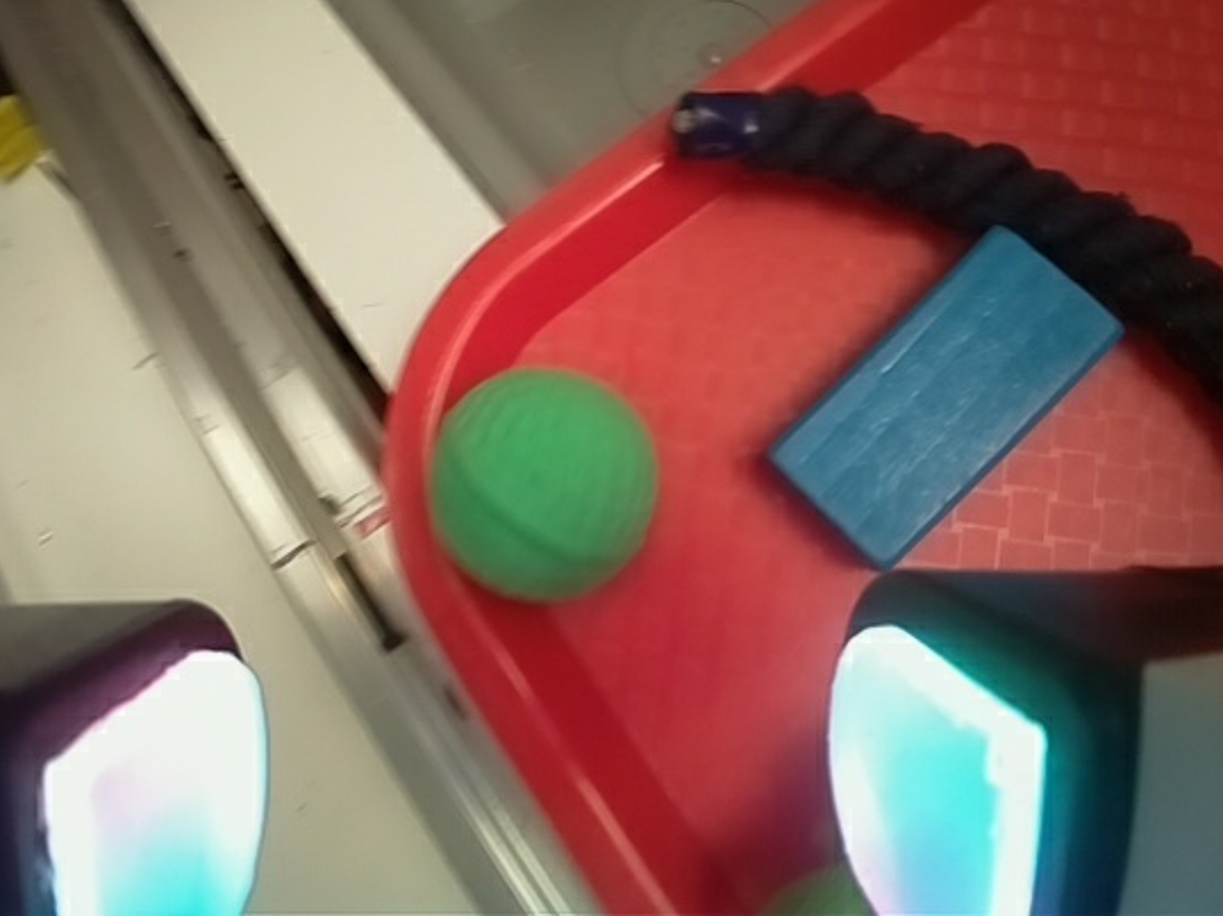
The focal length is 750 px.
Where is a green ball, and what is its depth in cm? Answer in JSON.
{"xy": [546, 471], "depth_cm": 12.6}
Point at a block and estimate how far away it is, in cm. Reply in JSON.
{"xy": [1005, 335], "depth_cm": 12.9}
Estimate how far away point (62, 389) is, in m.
0.200
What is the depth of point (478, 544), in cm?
13.0
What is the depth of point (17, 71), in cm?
20.9
